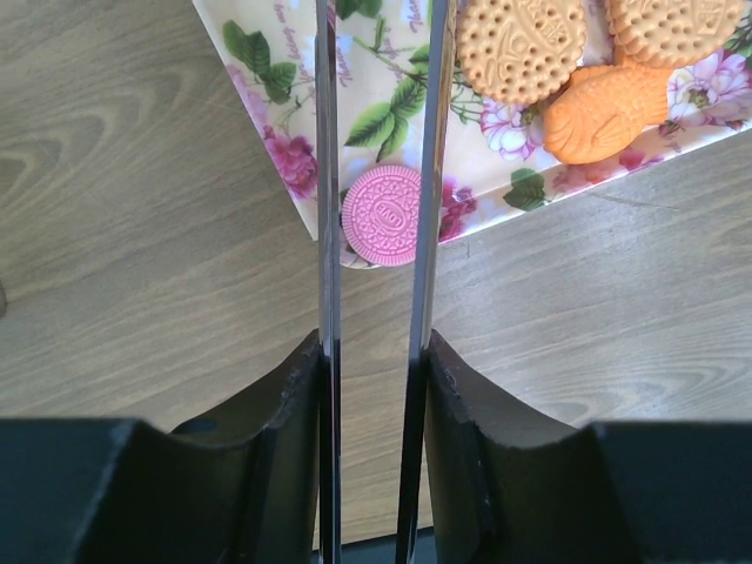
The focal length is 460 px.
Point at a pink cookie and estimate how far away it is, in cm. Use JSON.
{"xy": [380, 208], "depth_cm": 20.3}
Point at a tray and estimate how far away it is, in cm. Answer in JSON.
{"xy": [499, 173], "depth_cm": 20.6}
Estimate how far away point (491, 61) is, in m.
0.177
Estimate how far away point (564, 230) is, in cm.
21.8
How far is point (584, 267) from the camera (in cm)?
22.5
